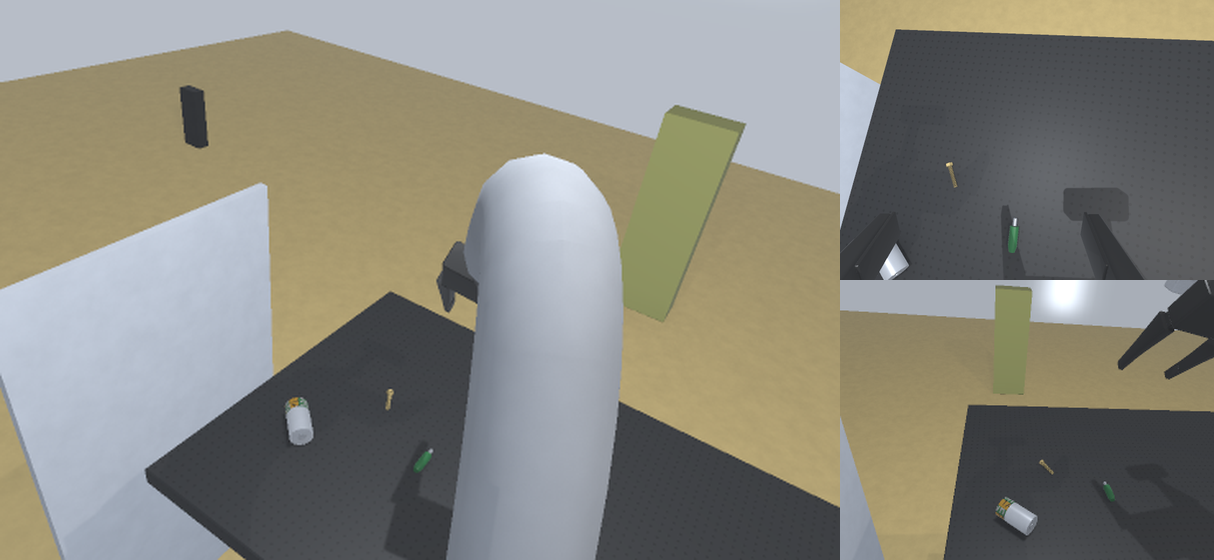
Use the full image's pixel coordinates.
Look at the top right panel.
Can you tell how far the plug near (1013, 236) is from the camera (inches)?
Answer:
About 12.4 inches.
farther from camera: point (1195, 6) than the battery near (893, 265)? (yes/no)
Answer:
Yes.
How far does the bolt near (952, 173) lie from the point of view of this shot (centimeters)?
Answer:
About 34.9 centimeters.
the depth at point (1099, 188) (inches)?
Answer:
About 12.7 inches.
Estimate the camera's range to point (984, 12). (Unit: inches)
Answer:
About 59.8 inches.
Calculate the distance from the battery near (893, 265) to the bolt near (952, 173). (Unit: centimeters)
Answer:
About 14.3 centimeters.
